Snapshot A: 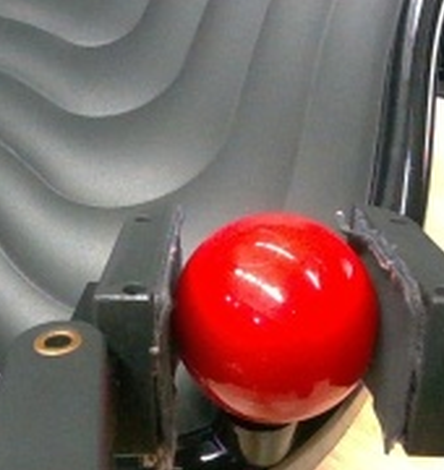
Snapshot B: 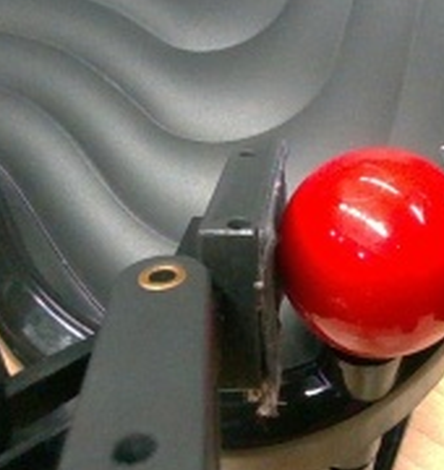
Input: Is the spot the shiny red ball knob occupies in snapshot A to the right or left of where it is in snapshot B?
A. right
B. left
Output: B. left
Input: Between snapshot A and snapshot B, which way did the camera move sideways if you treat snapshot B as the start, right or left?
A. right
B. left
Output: A. right
